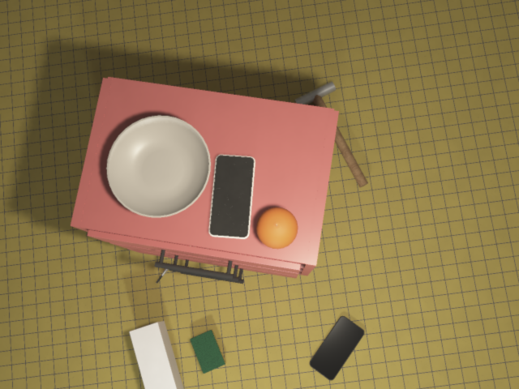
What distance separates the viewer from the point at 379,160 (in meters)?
1.517

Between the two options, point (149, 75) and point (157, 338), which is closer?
point (157, 338)

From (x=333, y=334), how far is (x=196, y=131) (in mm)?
665

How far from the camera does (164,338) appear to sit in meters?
1.404

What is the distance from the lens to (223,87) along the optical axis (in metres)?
1.572

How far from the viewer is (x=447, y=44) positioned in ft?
5.136

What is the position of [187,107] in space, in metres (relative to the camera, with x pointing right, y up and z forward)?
(-0.136, 0.165, 1.105)

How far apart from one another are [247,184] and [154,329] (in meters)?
0.521

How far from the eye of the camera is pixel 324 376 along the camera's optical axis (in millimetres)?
1419

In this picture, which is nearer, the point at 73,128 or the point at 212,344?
the point at 212,344

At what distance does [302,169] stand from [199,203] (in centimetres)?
20.0

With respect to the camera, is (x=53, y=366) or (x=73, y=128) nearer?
(x=53, y=366)

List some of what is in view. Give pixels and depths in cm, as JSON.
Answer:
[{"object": "hammer", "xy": [340, 139], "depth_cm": 150.5}]

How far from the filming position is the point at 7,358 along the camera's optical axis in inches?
57.83

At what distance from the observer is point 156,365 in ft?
4.503

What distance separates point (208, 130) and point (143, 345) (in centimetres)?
58.5

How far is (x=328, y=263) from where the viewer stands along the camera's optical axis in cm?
147.5

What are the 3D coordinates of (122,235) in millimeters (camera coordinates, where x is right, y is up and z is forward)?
(-256, -76, 1087)
